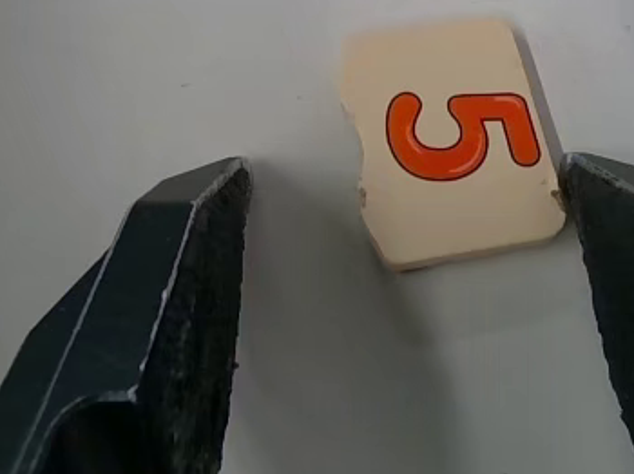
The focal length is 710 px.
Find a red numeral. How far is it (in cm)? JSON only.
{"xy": [432, 163], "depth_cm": 10.1}
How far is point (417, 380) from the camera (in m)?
0.093
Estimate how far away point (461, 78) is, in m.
0.107
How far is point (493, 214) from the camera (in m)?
0.098
